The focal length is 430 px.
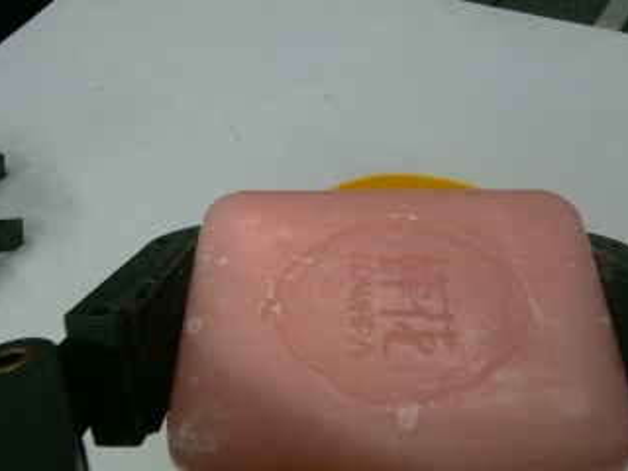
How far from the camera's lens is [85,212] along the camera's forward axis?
1.018 feet

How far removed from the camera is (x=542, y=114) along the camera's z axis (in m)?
0.25

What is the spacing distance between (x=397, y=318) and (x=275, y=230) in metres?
0.03

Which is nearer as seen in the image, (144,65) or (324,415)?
(324,415)

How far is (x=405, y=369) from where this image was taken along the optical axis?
0.214 feet

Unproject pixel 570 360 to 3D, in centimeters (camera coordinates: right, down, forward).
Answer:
(4.1, 2.0, 6.4)

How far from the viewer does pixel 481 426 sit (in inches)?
2.38

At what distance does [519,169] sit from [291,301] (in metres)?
0.21

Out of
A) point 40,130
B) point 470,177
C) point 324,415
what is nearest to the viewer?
point 324,415

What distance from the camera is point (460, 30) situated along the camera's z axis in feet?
0.98

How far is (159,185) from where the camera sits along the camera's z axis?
30.4 cm

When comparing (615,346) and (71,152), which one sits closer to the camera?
(615,346)

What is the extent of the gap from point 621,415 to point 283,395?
5.1 centimetres

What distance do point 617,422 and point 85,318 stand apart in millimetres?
80

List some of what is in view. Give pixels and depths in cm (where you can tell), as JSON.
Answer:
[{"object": "soap", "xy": [403, 334], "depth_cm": 6.8}, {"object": "orange dish", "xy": [403, 181]}]

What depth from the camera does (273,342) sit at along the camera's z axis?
0.228ft

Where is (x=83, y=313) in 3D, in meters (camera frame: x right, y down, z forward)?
(-0.034, 0.011, 0.065)

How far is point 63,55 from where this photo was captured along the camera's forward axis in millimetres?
420
